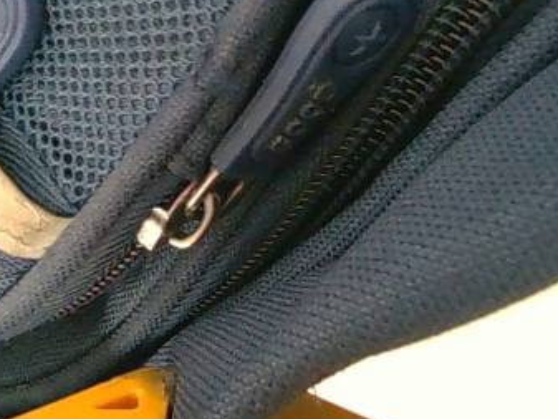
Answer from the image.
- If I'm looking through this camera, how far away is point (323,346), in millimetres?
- around 64 millimetres
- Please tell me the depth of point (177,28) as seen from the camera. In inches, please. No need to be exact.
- around 3 inches
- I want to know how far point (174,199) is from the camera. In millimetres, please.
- around 81 millimetres
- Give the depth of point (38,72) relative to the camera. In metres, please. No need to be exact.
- around 0.08 metres
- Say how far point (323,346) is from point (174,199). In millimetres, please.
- around 28 millimetres
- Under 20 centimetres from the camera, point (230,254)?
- yes
